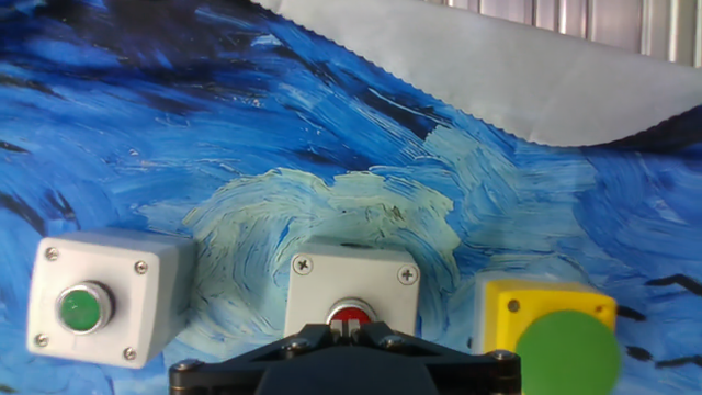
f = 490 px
The z-distance from the camera to the point at column 534, row 77 is 35.0 cm.
The estimated depth of the point at column 344, row 268 from the camera is 27.9 cm.
The camera's distance to the point at column 143, row 93 comes out to 35.6 cm.
